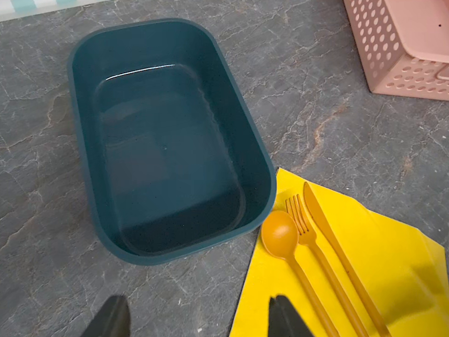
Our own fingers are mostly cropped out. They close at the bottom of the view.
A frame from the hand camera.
Operator check: the dark blue tub at pixel <174, 156> left or right of TCP?
Answer: left
What forward advance puts the fingertips level with the dark blue tub at pixel <174, 156>?
Answer: 24.3cm
